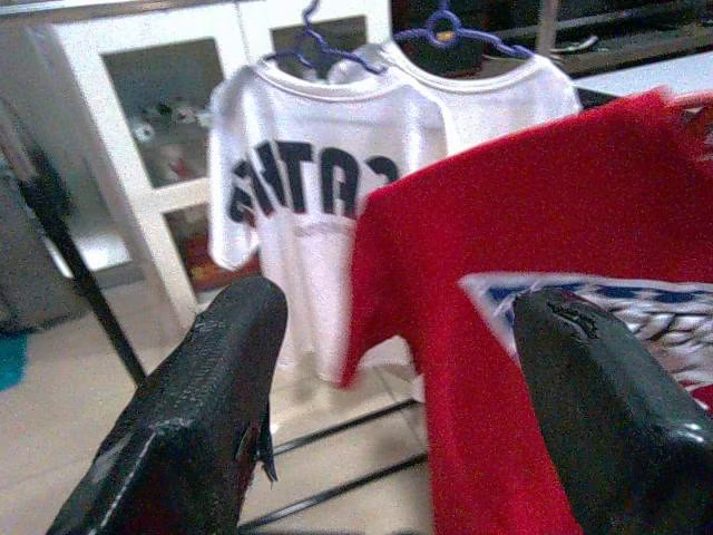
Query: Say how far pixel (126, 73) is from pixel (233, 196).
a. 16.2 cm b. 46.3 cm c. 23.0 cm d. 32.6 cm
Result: b
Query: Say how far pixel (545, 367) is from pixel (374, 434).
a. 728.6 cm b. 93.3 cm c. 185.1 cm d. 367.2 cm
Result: b
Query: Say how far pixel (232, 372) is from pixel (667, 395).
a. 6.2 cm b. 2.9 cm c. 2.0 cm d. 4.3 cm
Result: a
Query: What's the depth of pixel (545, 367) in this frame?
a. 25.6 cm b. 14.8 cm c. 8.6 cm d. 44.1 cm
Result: c
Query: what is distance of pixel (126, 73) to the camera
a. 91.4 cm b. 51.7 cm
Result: a
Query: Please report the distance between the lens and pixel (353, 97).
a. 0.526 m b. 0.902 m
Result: a
